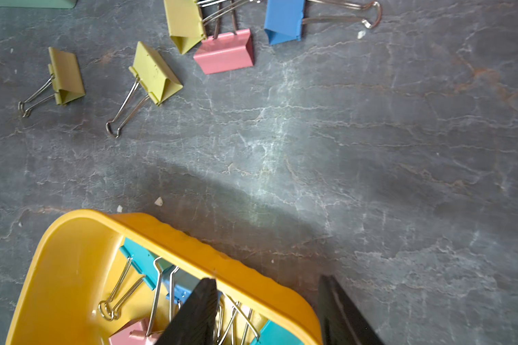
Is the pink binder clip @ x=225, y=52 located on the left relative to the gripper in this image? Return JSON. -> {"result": true}
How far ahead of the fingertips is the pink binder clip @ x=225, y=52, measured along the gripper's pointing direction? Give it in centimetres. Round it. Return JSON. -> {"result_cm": 16}
